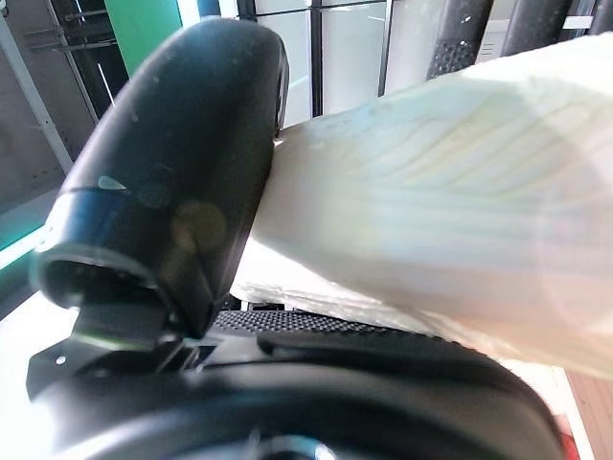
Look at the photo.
[INFO] the pale stalk located at column 441, row 201 z-depth: 2.8 inches.
[INFO] measured depth of the point at column 470, row 177: 2.8 inches.
[INFO] the point at column 98, row 220 depth (from camera): 2.0 inches.
[INFO] the point at column 488, row 225 distance to camera: 2.7 inches.
[INFO] the point at column 558, row 231 camera distance: 2.6 inches.
[INFO] dist the point at column 491, row 217 to the pale stalk located at column 441, row 201: 0.5 inches.
[INFO] the point at column 585, row 182 depth (from camera): 2.5 inches.
[INFO] depth at the point at column 491, row 217: 2.7 inches.
